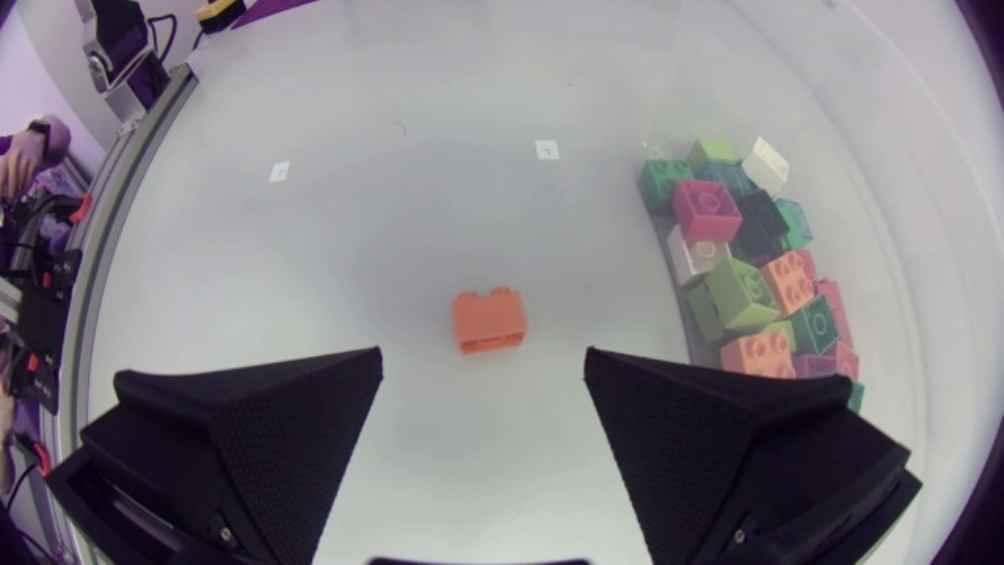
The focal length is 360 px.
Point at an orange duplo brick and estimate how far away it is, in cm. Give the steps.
Position in the image: (490, 320)
Opposite edges: (453, 324), (523, 315)
Span in the image = sqrt((523 - 453)^2 + (324 - 315)^2) = 71 px
Actual span: about 3.1 cm
Depth = focal length * actual span / span in the image = 360 * 3.1 / 71 = 15.7 cm
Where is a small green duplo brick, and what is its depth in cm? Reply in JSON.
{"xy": [664, 171], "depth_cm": 18.4}
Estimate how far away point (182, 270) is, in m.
0.197
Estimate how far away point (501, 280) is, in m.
0.195
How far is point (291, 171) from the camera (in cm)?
23.1
